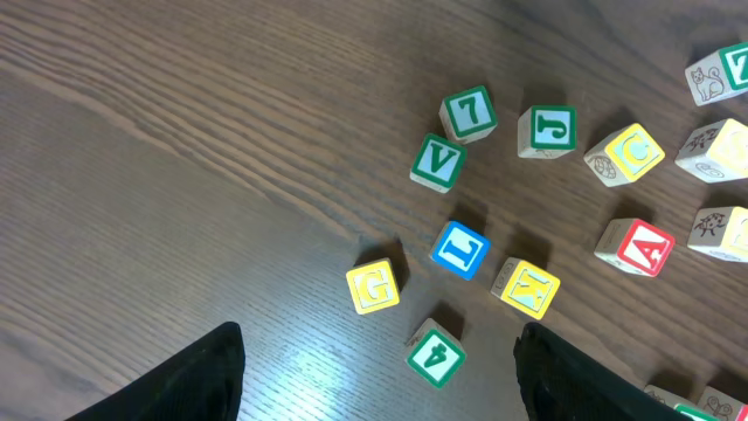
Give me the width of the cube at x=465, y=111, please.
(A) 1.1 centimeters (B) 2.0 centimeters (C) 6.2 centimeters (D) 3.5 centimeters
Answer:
(D) 3.5 centimeters
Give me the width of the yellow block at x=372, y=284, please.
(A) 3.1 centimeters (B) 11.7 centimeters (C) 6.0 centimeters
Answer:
(A) 3.1 centimeters
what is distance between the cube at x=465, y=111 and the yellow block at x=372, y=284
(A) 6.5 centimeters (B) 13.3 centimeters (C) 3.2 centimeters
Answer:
(B) 13.3 centimeters
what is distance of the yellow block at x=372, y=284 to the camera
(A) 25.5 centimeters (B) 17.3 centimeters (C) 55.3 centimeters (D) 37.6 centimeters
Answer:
(A) 25.5 centimeters
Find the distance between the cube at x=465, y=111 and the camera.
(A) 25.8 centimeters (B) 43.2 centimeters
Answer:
(A) 25.8 centimeters
